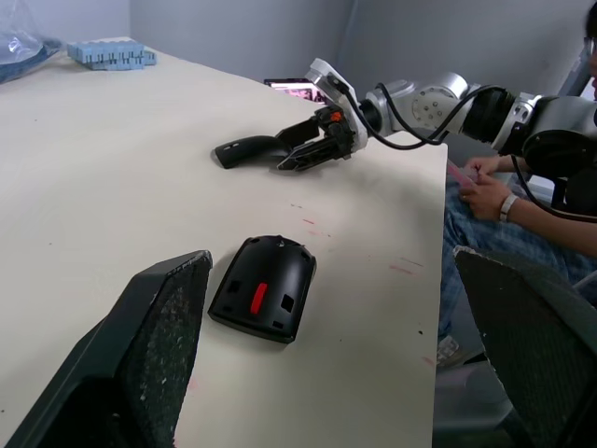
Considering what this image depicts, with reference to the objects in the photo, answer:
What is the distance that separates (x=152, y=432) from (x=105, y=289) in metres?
0.196

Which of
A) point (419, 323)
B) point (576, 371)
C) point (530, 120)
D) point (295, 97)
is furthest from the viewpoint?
point (295, 97)

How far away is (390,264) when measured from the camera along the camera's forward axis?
331 mm

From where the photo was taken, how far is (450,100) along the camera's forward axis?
1.339 feet

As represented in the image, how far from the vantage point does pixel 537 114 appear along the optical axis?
381 mm

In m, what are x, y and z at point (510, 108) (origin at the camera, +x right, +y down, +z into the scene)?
(0.225, -0.125, 0.393)

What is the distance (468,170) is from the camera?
0.936 m

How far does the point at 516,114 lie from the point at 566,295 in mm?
386

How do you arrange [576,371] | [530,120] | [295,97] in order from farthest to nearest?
[295,97]
[530,120]
[576,371]

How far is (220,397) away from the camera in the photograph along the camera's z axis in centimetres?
19.2

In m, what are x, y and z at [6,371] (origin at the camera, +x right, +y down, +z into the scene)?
(-0.145, 0.072, 0.177)

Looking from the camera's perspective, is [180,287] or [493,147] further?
[493,147]

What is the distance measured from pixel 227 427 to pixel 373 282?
16.6cm

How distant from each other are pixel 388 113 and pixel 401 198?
0.346 feet

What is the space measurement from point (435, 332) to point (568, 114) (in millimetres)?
264

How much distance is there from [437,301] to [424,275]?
3.2cm

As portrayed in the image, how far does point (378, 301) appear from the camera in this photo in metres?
0.286

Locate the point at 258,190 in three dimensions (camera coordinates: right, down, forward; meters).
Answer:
(-0.045, -0.035, 0.390)

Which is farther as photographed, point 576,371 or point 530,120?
point 530,120

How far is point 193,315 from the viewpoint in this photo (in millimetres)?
87

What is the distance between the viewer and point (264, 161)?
18.02 inches

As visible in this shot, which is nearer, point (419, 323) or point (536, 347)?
point (536, 347)

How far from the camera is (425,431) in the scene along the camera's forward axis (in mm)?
204
